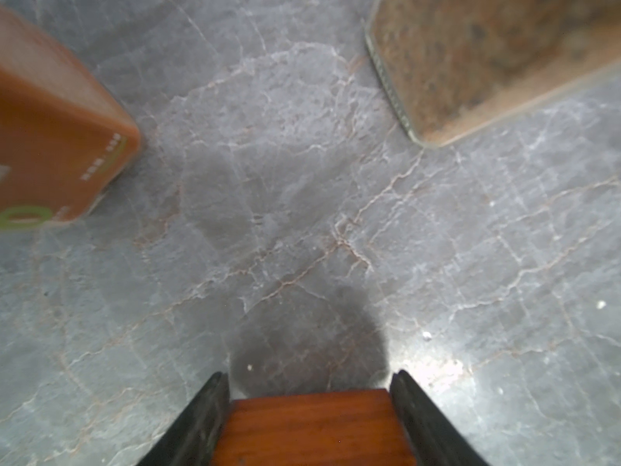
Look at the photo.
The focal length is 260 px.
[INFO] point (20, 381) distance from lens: 9.9 cm.
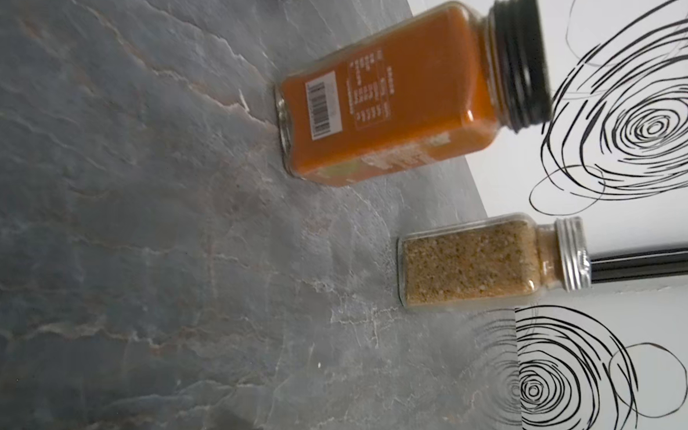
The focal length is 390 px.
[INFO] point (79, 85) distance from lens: 10.8 cm.
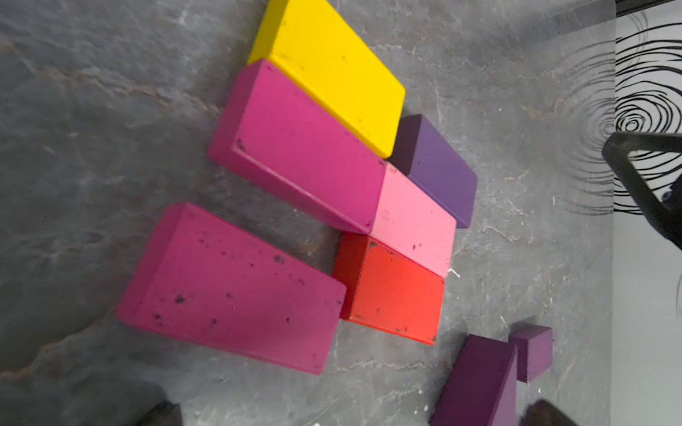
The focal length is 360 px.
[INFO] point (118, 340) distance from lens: 9.0 cm.
